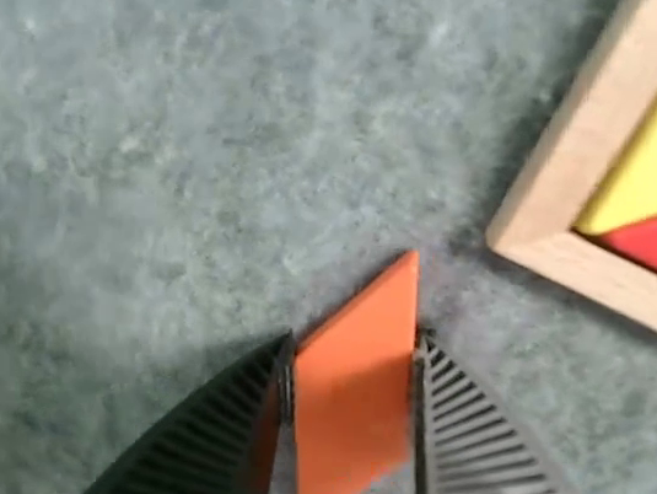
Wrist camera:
Can you tell how far the spot at column 567, row 264 is from the camera (inches)? Round it.
Around 4 inches.
Depth reading at the spot at column 412, row 427 (inches)? Round it.
Around 5 inches.
What is the distance between the camera and the spot at column 646, row 122 (inches)? Round it.
Around 4 inches.
What distance separates the spot at column 174, row 140 from the camera (inches)? Round it.
Around 4 inches.
i need the depth for the spot at column 522, row 0
(in inches) Round it.
Around 4 inches.
How far does the spot at column 43, row 81 lie from the point of view of this shot (inches)? Round it.
Around 4 inches.
What's the camera's distance to the spot at column 619, row 234 (inches)? Round it.
Around 4 inches.
